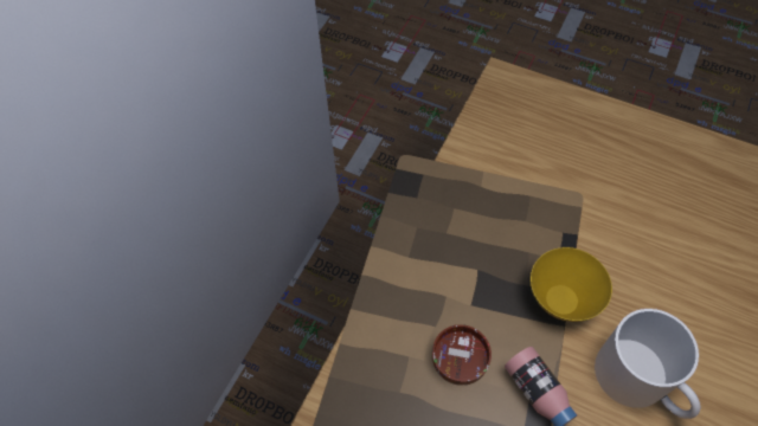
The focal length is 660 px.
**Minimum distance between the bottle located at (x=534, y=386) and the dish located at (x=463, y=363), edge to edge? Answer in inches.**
0.7 in

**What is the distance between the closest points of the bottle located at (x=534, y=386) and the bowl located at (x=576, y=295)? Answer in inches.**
1.8 in

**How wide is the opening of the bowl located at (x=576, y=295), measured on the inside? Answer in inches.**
4.0 in

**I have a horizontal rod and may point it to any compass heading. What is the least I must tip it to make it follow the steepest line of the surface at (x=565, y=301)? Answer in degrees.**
0 deg

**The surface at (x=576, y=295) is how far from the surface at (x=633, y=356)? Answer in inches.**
4.2 in

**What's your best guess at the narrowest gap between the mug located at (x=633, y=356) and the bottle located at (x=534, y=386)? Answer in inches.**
2.0 in

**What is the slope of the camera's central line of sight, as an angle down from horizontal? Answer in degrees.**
59 deg

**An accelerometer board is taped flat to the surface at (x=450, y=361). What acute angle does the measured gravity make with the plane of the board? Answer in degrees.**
90 deg

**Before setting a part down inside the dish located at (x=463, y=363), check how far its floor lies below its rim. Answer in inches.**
0.7 in

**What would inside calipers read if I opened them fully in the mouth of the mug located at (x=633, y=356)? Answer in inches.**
3.5 in

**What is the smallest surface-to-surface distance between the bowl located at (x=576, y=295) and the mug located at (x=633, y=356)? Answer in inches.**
1.0 in

